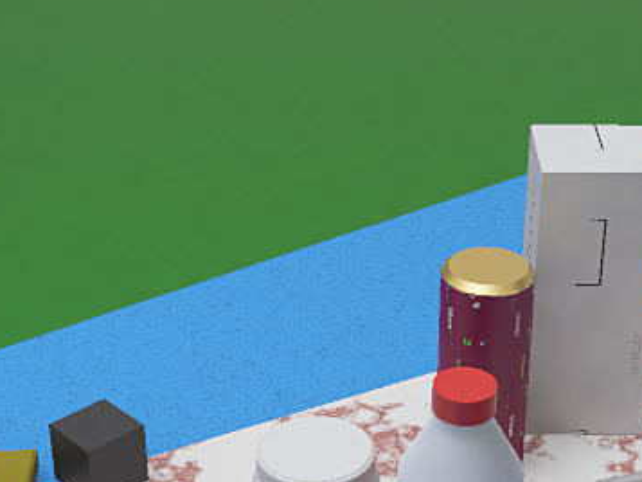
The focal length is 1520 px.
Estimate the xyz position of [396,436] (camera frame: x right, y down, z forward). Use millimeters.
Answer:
(47, 121, 935)

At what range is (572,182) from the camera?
0.854 metres

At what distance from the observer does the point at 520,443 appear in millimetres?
888

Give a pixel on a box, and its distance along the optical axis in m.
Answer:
[594, 276], 0.881 m

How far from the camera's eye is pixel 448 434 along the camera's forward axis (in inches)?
27.27

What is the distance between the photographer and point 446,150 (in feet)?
9.433

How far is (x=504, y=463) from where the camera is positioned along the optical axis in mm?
699

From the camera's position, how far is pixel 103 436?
2.852 feet

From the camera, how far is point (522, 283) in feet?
2.737

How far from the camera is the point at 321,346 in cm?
103.3
